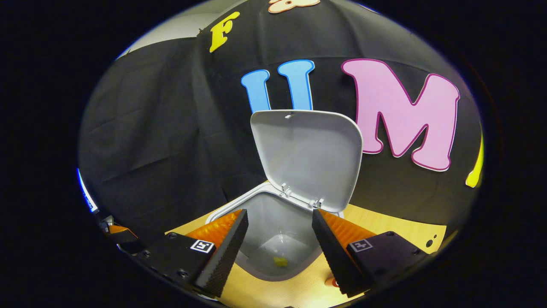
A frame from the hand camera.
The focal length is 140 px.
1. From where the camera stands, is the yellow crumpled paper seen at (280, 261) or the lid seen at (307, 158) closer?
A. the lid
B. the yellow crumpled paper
A.
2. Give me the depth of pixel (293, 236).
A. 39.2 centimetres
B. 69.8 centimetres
A.
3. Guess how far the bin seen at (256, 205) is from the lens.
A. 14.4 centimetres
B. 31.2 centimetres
B.
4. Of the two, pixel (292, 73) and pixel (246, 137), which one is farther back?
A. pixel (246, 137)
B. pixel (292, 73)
A.
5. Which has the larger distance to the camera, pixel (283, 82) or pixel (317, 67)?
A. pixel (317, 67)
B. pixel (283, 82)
B.
